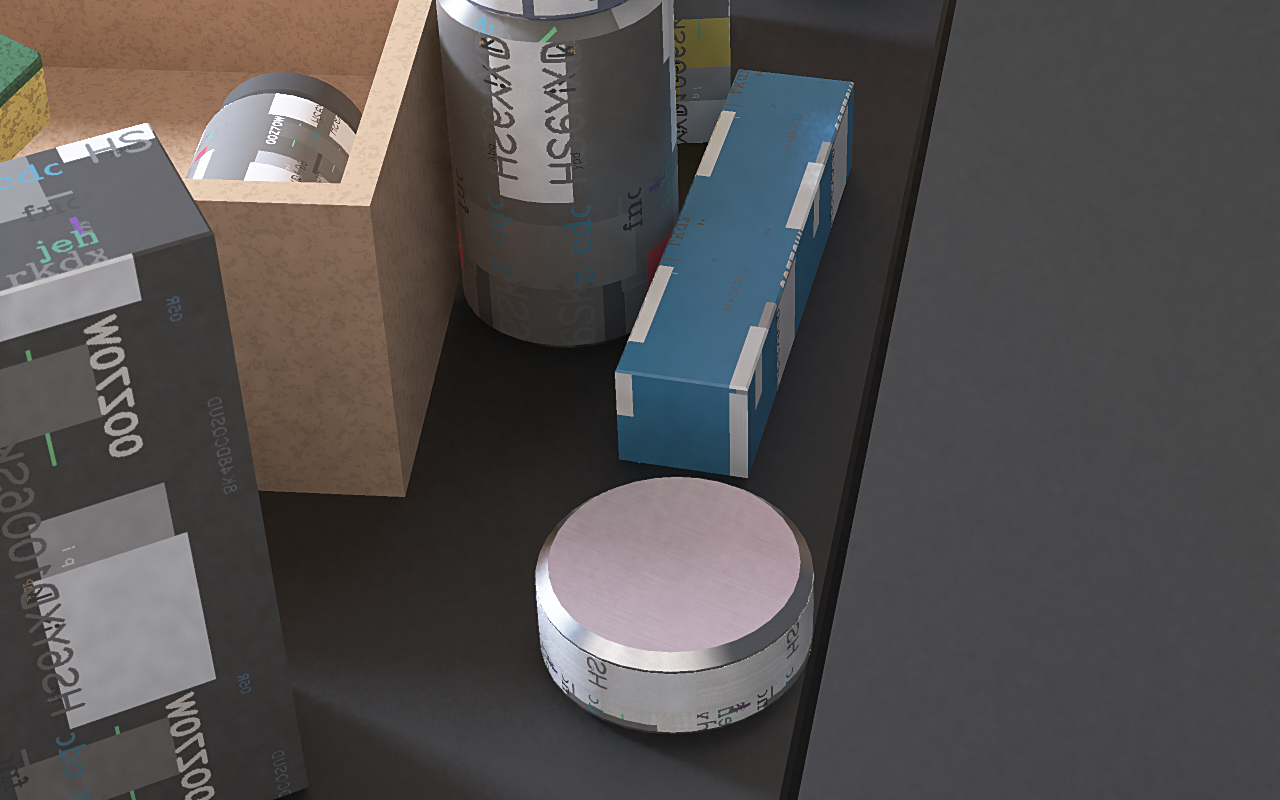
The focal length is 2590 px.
Prompt: closer to camera: the surface at (31, 760) or the box at (735, 276)?
Response: The surface at (31, 760).

Prompt: From the camera's point of view, is the surface at (546, 109) or the surface at (690, 92) farther away?
Response: The surface at (690, 92).

Prompt: How far off is the surface at (824, 718) from whoever took this picture? Roughly is fine.
Response: 173 cm.

Prompt: Could you estimate how far the can at (675, 605) is from the camera? Roughly is fine.
Response: 78 cm.

Prompt: Depth check: is the surface at (22, 119) in front of the surface at (99, 533) from the camera's point of view?
Response: No.

